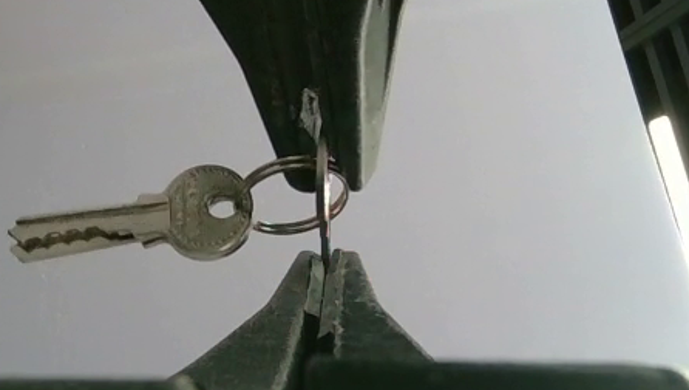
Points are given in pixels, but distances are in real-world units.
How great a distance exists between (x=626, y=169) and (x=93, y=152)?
582 mm

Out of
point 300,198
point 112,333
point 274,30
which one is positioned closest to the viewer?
point 274,30

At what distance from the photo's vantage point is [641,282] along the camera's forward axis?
74.5 centimetres

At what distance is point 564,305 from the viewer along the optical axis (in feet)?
2.38

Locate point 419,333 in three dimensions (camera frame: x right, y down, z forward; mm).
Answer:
(78, 142, 694)

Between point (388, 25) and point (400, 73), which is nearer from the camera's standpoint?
point (388, 25)

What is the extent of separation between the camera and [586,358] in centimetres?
71.9

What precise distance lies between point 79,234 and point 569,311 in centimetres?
67.5

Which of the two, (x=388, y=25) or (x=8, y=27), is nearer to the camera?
(x=388, y=25)

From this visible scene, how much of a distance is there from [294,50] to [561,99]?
2.284ft

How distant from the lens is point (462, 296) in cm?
70.8

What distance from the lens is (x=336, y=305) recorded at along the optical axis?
0.341ft

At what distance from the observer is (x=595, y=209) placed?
0.75m

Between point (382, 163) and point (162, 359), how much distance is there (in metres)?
0.29

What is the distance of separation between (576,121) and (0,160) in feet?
2.00

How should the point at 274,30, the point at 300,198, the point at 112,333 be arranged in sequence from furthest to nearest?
the point at 300,198
the point at 112,333
the point at 274,30

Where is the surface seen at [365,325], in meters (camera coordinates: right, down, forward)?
(0.003, 0.018, 0.095)

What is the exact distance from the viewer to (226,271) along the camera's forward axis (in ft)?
2.24

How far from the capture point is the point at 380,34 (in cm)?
12.7

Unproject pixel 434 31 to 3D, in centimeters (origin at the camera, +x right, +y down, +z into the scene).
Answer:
(10.2, -18.2, 74.4)

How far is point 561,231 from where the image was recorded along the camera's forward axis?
0.74 m

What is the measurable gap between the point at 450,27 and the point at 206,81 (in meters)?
0.28
